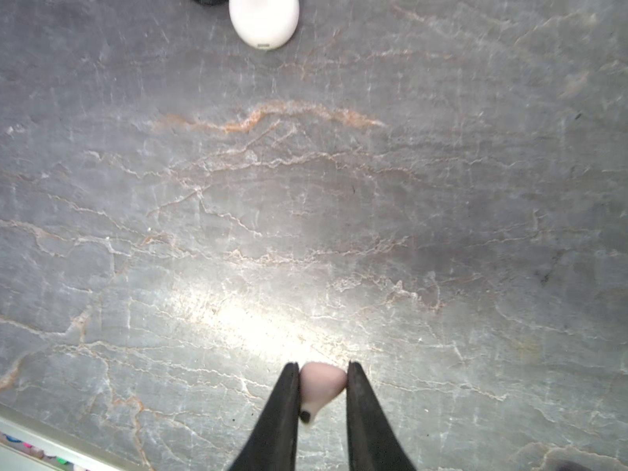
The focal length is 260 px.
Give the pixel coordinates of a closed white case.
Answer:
[263,20]

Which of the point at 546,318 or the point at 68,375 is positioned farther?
the point at 68,375

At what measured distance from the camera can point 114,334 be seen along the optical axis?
0.213 metres

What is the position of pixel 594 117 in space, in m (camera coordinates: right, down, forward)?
(0.207, -0.082, 0.186)

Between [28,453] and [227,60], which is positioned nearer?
[227,60]

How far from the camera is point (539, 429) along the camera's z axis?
0.643ft

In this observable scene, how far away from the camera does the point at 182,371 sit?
211 millimetres

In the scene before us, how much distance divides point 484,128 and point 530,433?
0.215 m

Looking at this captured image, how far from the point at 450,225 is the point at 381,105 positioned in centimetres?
9.9

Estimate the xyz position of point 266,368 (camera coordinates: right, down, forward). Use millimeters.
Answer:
(-36, 95, 206)

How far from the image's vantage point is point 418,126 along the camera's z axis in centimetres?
19.3

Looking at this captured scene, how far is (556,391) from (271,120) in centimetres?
28.5

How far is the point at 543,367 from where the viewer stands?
19.4cm

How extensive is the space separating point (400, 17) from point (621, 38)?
16.2cm

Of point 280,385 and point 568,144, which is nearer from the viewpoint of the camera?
point 280,385

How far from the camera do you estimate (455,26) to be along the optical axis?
18.9cm

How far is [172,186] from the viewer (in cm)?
20.6

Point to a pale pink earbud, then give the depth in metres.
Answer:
(322, 383), 0.089 metres

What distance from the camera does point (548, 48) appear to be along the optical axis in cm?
18.6
